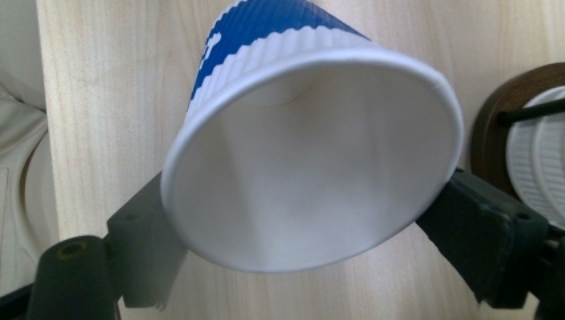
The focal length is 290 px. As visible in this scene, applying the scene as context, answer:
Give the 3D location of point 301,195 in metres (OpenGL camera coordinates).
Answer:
(0.007, -0.012, -0.098)

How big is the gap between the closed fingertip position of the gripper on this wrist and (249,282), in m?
0.080

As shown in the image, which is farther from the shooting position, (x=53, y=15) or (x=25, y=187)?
(x=25, y=187)

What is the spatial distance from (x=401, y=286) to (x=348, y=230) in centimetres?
9.7

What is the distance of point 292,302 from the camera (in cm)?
16.0

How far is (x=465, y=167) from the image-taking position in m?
0.165

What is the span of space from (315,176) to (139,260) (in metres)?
0.058

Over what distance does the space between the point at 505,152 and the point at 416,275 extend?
3.26 inches

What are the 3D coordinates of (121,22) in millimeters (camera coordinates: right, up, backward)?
(-88, 76, -158)

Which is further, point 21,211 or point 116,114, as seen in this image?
point 21,211

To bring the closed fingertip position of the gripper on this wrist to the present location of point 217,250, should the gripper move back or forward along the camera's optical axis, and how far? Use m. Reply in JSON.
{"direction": "back", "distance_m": 0.034}

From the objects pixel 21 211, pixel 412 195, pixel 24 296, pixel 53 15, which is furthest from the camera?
pixel 21 211

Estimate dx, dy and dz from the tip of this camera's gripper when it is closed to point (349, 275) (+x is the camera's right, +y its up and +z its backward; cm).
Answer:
(2.9, -5.6, -4.9)

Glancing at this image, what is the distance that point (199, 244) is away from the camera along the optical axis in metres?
0.074

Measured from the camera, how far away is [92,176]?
15.6cm

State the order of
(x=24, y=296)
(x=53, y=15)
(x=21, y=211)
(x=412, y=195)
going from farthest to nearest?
1. (x=21, y=211)
2. (x=53, y=15)
3. (x=412, y=195)
4. (x=24, y=296)

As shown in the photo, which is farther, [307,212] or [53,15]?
[53,15]

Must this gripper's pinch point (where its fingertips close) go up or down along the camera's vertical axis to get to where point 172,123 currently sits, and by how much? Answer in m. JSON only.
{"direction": "up", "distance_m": 0.029}

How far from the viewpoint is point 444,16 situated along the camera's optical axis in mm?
167

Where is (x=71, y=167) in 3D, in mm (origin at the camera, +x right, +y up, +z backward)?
(-114, -4, -156)

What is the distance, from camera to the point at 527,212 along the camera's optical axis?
0.065 metres

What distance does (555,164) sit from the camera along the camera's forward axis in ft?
0.421

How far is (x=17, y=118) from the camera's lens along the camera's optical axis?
26.1cm

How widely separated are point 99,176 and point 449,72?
206 millimetres

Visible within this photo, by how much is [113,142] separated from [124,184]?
0.024m

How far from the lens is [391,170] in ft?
0.281

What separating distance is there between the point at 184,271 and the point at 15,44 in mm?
260
